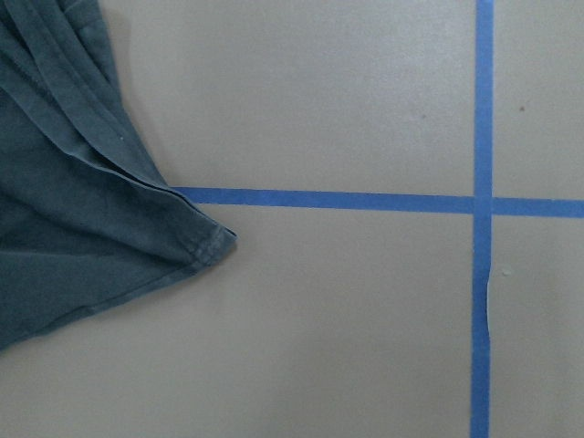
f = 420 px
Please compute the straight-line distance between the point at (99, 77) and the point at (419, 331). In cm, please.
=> 24.6 cm
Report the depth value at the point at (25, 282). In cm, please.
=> 26.3 cm
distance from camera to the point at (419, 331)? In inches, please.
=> 9.3 in
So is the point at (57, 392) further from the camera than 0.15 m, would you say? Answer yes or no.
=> Yes
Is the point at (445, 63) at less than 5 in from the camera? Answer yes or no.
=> No
